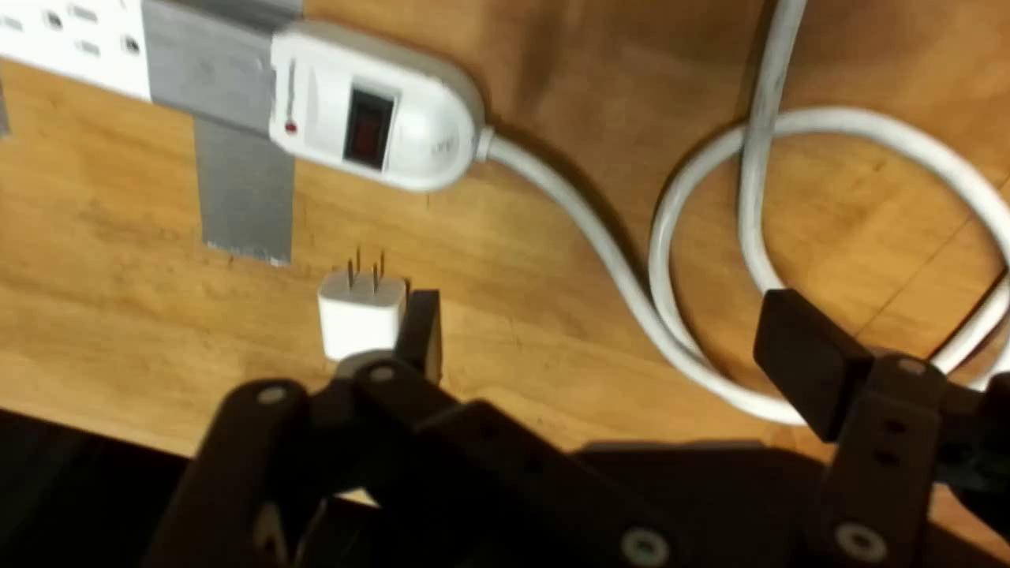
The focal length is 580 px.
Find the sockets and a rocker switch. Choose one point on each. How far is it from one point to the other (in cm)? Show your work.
Sockets: pixel (87, 48), depth ~ 22.4 cm
Rocker switch: pixel (368, 130), depth ~ 22.6 cm
Difference in the image plane ~ 11.2 cm
Depth difference = 22.6 - 22.4 = 0.2 cm
Distance = sqrt(difference in the image plane**2 + depth difference**2) = sqrt(11.2**2 + 0.2**2) = 11.2 cm
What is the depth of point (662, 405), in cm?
33.6
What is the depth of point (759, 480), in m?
0.086
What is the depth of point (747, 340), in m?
0.302
